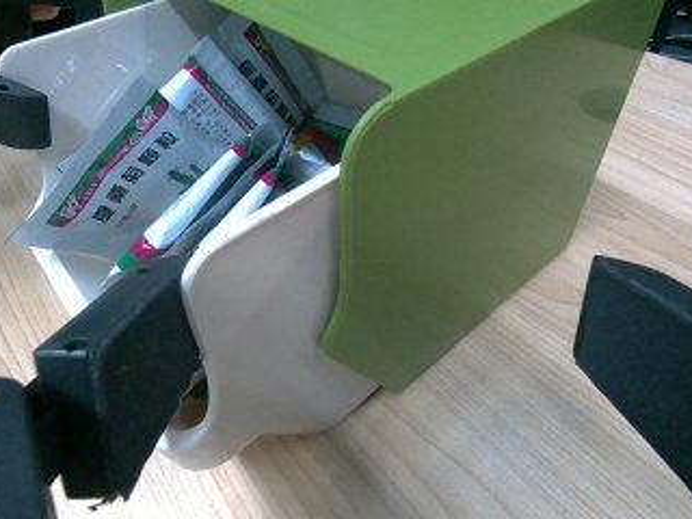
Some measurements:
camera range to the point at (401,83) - 10 cm
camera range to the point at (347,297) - 12 cm
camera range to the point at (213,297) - 8 cm
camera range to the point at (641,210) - 25 cm
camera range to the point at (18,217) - 28 cm
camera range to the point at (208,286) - 8 cm
